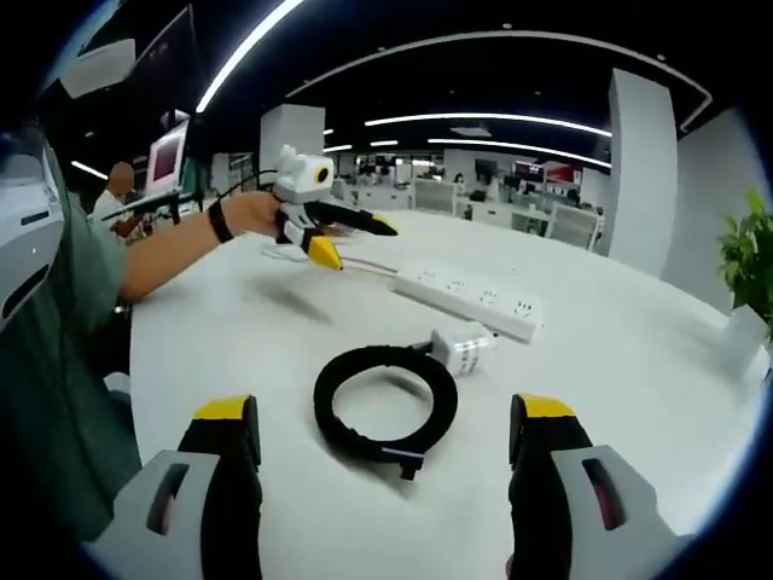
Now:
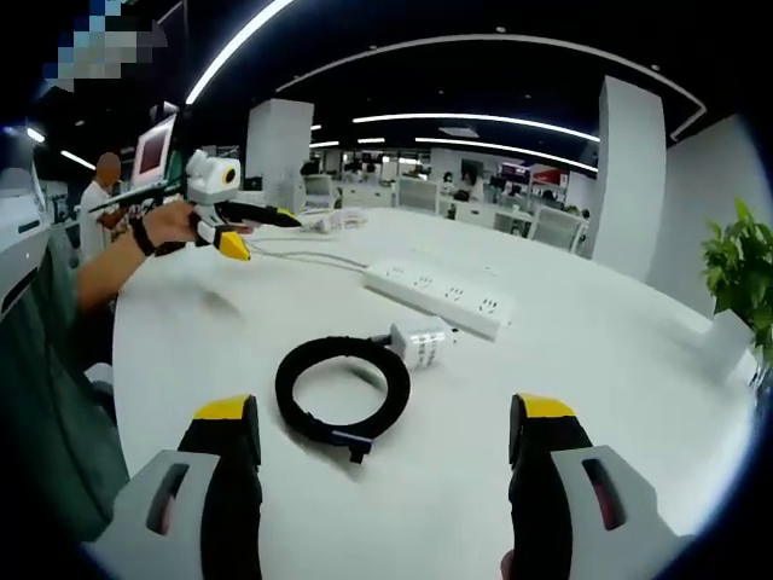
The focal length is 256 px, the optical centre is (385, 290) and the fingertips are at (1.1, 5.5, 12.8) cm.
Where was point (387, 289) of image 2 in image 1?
[418, 294]
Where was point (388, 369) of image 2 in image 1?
[432, 378]
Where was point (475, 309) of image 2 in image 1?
[510, 313]
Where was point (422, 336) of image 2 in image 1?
[465, 343]
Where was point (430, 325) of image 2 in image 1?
[471, 331]
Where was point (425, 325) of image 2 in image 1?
[466, 331]
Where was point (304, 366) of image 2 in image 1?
[344, 378]
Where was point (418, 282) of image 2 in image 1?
[451, 285]
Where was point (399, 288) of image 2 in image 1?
[432, 292]
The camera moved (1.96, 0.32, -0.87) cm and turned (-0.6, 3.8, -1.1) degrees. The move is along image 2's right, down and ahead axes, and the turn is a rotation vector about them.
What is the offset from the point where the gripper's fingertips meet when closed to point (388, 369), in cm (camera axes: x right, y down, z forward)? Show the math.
Match in image 1: (432, 378)
Lens distortion: too large to triangulate
Depth by eye: about 19.0 cm
Right of the camera: about 0.2 cm
Down from the camera: about 6.1 cm
Offset = (right, down, depth) - fingertips = (0.2, 6.1, 19.0) - (1.1, 5.5, 12.8) = (-0.9, 0.6, 6.2) cm
Between the fingers? no
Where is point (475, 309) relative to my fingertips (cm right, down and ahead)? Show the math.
Match in image 1: (510, 313)
Lens distortion: too large to triangulate
Depth by eye: about 27.9 cm
Right of the camera: about 10.2 cm
Down from the camera: about 2.3 cm
Offset = (right, down, depth) - fingertips = (10.2, 2.3, 27.9) - (1.1, 5.5, 12.8) = (9.1, -3.2, 15.1) cm
Between the fingers? no
